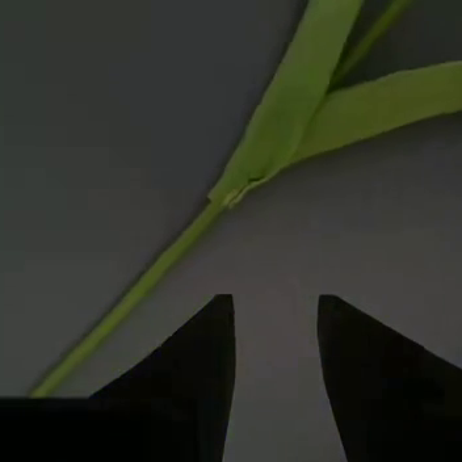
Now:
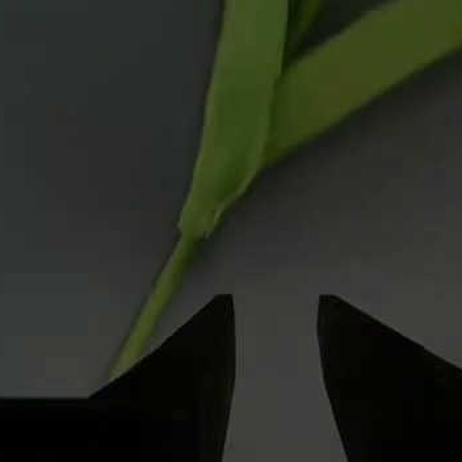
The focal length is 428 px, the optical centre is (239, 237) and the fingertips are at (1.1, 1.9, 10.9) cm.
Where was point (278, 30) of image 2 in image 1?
[333, 58]
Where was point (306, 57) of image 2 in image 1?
[345, 90]
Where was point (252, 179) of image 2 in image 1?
[277, 172]
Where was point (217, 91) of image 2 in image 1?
[268, 100]
